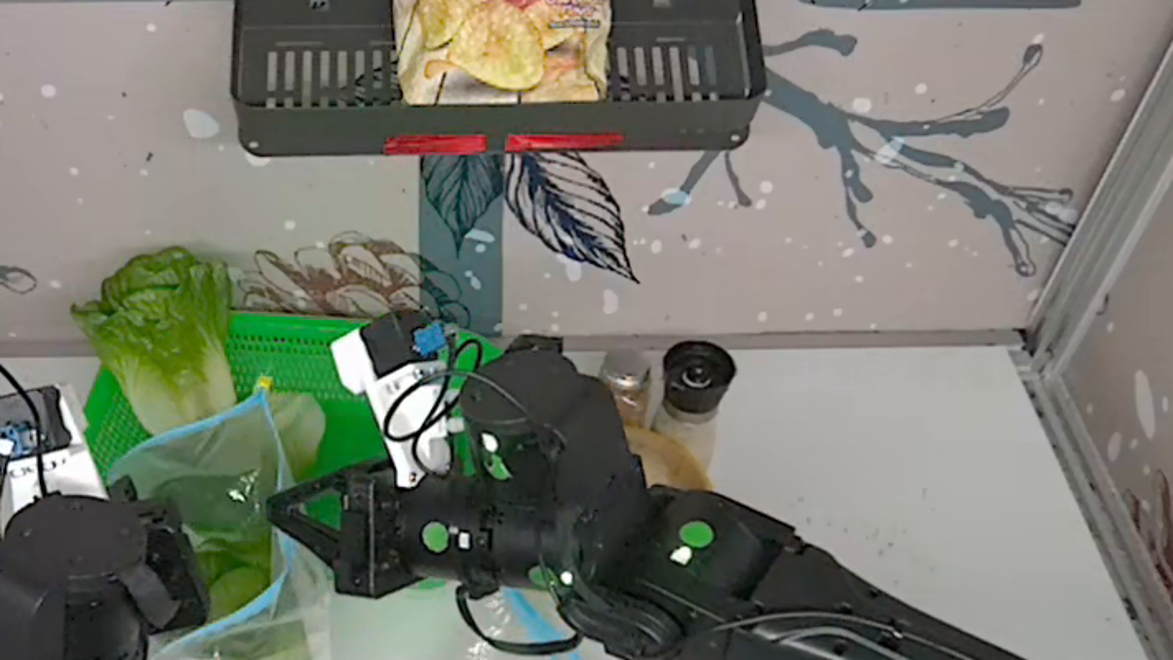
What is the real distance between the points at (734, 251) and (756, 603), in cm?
76.8
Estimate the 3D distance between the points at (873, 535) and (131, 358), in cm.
68.4
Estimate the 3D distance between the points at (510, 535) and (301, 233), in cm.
66.8
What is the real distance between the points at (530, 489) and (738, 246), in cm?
75.4
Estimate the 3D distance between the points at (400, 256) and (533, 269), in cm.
13.8
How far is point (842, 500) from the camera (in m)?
1.113
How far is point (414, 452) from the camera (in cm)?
62.1
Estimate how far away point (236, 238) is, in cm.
120.2
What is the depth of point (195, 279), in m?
1.047
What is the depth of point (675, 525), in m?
0.565
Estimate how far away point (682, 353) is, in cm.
105.6
